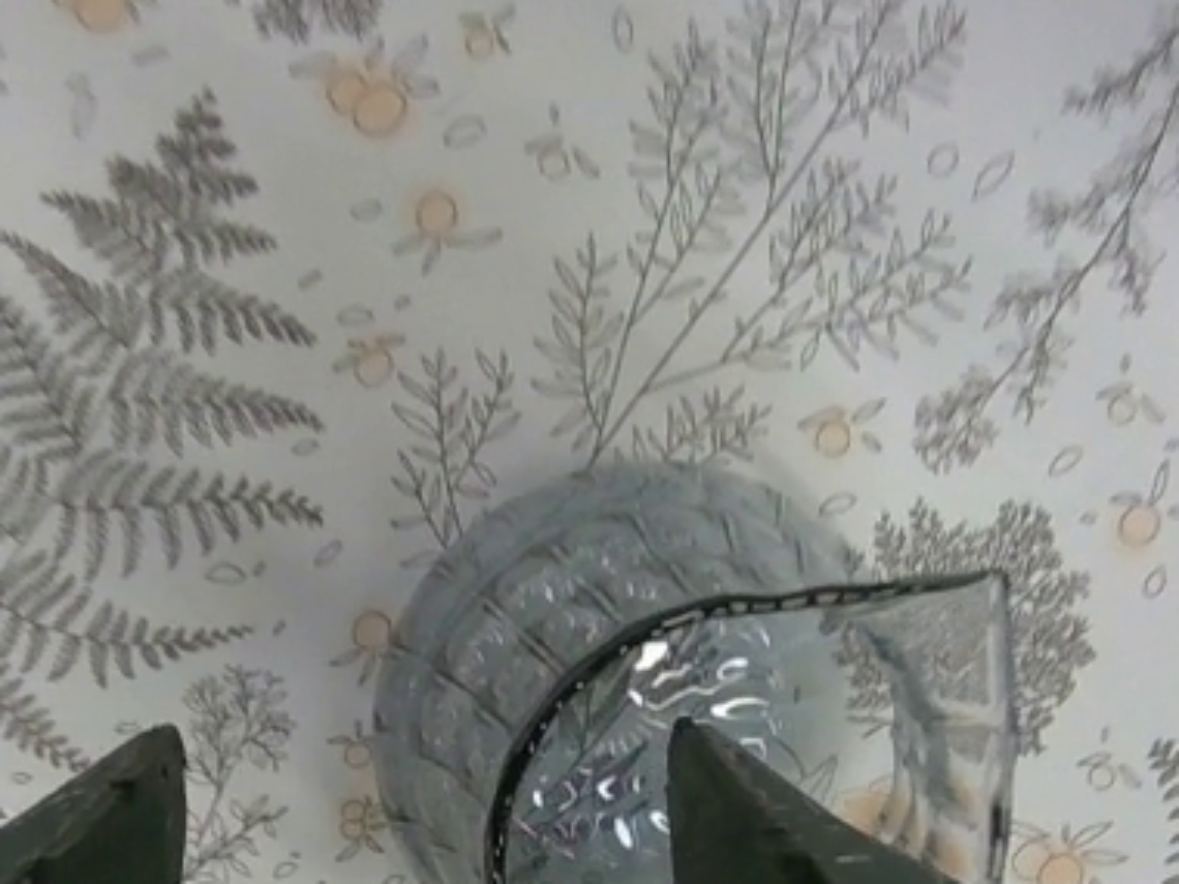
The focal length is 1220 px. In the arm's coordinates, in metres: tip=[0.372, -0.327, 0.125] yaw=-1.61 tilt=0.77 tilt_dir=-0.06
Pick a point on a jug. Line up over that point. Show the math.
Jug: at (556, 736)
Going straight down, the gripper lands at: (421, 654)
Error right in the image ~ 0.019 m
Error up in the image ~ -0.002 m
Image right, in the arm's axes = (cos(yaw), sin(yaw)) = (cos(-1.61), sin(-1.61)) = (-0.039, -0.999)
Image up, in the arm's axes = (-sin(yaw), cos(yaw)) = (0.999, -0.039)
Move = error right * image right + error up * image up = 0.019 * (-0.039, -0.999) + (-0.002) * (0.999, -0.039) = (-0.003, -0.019) m
Target = tip + move = (0.372, -0.327) + (-0.003, -0.019) = (0.369, -0.346) m
Distance to move = sqrt((-0.003)**2 + (-0.019)**2) = 0.019 m
Lined up before moving (within 0.02 m)? 0.019 < 0.02, so yes
